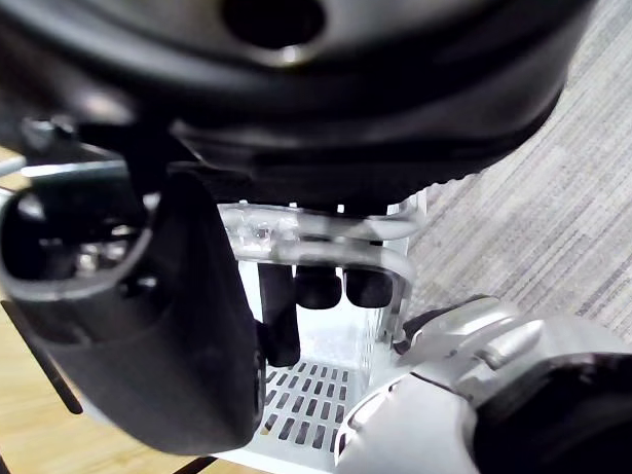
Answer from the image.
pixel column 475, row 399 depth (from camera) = 10 cm.
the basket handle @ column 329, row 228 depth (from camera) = 9 cm.
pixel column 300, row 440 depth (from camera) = 28 cm.
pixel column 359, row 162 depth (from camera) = 6 cm.
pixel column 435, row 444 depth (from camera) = 8 cm.
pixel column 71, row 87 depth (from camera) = 4 cm.
